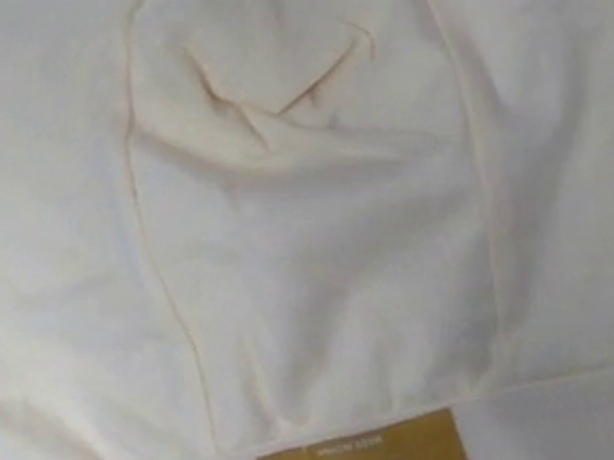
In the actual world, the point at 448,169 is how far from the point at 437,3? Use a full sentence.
In the real scene, the point at 448,169 and the point at 437,3 are separated by 41 millimetres, point to point.
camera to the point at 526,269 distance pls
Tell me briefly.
The point at 526,269 sits 212 millimetres from the camera.
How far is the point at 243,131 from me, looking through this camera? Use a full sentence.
From the lens, the point at 243,131 is about 250 millimetres away.
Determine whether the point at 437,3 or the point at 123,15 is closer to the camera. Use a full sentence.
Of the two, the point at 437,3 and the point at 123,15, the one nearest the camera is the point at 437,3.
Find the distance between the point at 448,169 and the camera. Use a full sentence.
The distance between the lens and the point at 448,169 is 222 millimetres.
